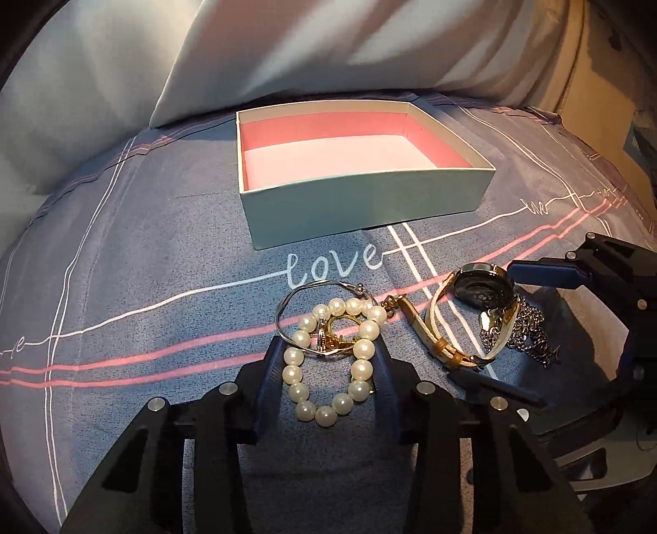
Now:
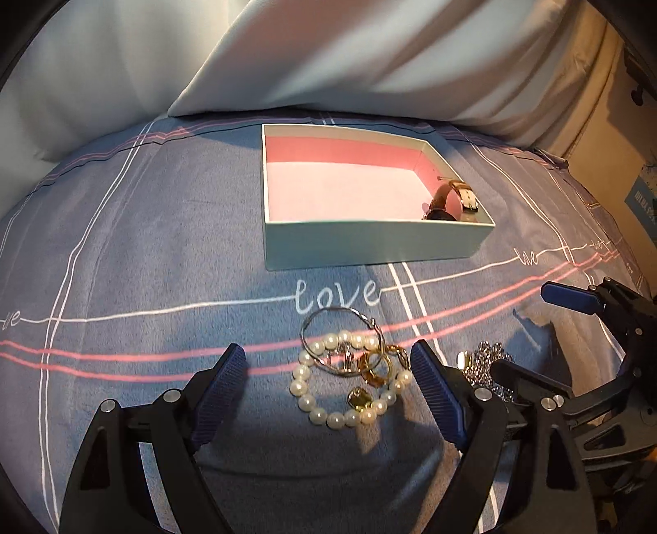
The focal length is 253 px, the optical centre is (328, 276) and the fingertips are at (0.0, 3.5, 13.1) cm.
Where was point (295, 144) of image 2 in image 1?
[271, 125]
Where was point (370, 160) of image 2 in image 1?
[354, 130]
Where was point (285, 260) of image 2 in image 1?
[271, 234]
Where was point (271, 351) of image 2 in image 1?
[265, 334]
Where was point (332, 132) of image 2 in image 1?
[309, 107]
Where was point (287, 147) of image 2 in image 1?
[264, 129]
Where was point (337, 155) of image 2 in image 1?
[318, 130]
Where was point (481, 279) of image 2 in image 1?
[491, 231]
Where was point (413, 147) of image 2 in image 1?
[397, 110]
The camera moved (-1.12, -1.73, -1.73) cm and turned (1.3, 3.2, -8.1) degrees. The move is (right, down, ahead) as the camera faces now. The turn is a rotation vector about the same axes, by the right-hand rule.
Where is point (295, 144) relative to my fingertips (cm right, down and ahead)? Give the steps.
Match in image 1: (271, 125)
Lens distortion: too large to triangulate
Depth ≈ 24.2 cm
Right of the camera ≈ -3.5 cm
Down from the camera ≈ -14.1 cm
Offset = (right, down, depth) - fingertips = (-3.5, -14.1, 24.2) - (0.0, 3.5, 13.1) = (-3.5, -17.6, 11.1) cm
Between the fingers? no
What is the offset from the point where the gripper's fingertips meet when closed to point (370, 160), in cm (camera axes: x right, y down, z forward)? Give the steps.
Match in image 1: (354, 130)
Lens distortion: too large to triangulate
Depth ≈ 27.8 cm
Right of the camera ≈ 5.1 cm
Down from the camera ≈ -14.0 cm
Offset = (right, down, depth) - fingertips = (5.1, -14.0, 27.8) - (0.0, 3.5, 13.1) = (5.1, -17.5, 14.7) cm
Between the fingers? no
